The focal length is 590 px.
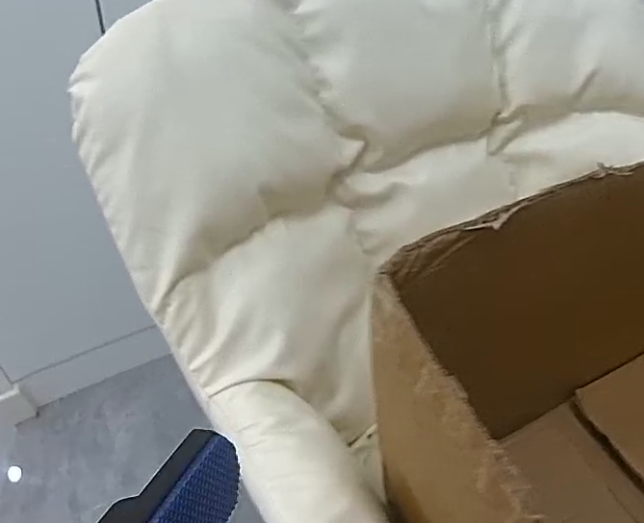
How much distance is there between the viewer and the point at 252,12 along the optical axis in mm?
374

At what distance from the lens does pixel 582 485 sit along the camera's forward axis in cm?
35.4

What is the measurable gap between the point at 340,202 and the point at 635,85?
11.09 inches

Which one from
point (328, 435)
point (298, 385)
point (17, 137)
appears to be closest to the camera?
point (328, 435)

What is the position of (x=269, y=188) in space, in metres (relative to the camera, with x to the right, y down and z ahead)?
(-0.035, -0.046, 0.375)

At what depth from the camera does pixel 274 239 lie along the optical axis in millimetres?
388

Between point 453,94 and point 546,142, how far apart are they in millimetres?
104

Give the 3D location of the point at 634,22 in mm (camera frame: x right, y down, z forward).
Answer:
(267, -220, 443)

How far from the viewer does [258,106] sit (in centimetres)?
37.1

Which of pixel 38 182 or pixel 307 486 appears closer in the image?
pixel 307 486

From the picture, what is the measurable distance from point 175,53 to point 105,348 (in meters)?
0.795

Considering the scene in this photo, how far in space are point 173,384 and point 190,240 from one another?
757 millimetres

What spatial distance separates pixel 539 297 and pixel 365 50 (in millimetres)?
224

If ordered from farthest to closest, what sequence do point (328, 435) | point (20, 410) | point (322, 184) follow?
point (20, 410) > point (322, 184) > point (328, 435)

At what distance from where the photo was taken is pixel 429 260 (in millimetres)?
243

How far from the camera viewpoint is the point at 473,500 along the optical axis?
18.7 centimetres

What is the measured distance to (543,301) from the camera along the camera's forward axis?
0.993 ft

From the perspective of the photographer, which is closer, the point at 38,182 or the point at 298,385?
the point at 298,385

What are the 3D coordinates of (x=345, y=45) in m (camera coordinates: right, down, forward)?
(0.011, -0.154, 0.406)

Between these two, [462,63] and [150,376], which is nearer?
[462,63]

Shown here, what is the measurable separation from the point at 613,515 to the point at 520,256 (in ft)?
0.686

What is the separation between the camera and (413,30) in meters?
0.419

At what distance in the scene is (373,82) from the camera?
418mm
